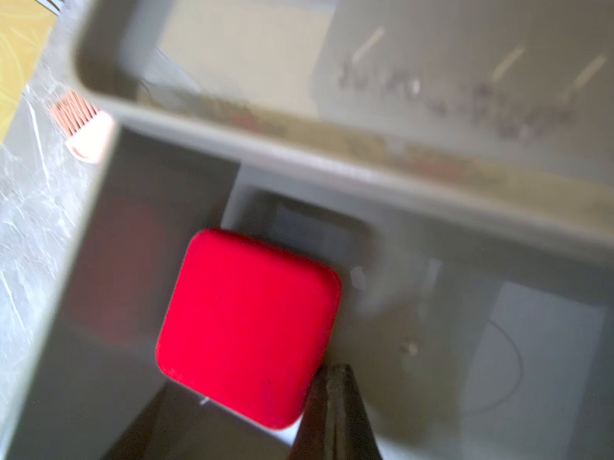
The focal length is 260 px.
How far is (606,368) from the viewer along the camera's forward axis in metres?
0.075

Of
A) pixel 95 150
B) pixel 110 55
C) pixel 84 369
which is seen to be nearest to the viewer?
pixel 110 55

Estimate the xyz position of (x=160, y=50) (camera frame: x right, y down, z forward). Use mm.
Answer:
(-39, -46, 75)

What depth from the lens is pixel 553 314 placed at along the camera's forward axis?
3.10 inches

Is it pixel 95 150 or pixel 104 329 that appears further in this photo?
pixel 95 150

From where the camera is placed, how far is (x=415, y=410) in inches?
3.59

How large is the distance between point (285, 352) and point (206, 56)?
8.6 centimetres

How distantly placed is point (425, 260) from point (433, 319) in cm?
2.1

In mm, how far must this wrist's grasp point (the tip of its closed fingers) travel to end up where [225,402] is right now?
37

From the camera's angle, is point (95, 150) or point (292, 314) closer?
point (292, 314)

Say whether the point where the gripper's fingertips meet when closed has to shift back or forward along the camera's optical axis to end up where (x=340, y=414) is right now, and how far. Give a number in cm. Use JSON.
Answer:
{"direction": "back", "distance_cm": 2.0}

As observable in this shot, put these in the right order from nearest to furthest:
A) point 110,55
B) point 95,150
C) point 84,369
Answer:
point 110,55, point 84,369, point 95,150

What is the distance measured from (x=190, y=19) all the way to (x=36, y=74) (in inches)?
19.63

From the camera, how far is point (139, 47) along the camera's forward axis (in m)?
0.073

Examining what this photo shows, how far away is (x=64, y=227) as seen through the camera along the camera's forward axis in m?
0.350

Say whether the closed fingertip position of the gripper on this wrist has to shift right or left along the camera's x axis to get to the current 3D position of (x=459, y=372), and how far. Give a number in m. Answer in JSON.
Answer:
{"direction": "right", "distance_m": 0.045}

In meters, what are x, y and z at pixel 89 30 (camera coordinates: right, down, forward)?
(-0.051, -0.044, 0.067)

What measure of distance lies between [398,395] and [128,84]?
0.125 meters

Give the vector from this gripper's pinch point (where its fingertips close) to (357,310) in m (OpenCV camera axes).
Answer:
(0.011, -0.022, 0.004)

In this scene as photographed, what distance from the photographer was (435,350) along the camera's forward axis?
0.295ft

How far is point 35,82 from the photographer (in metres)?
0.400

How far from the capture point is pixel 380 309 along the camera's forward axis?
0.096 m

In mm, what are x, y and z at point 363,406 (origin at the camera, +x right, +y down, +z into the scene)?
(17, 50, 77)

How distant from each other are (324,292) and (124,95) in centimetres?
7.6

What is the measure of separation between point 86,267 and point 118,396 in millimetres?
54

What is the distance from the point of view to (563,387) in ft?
0.256
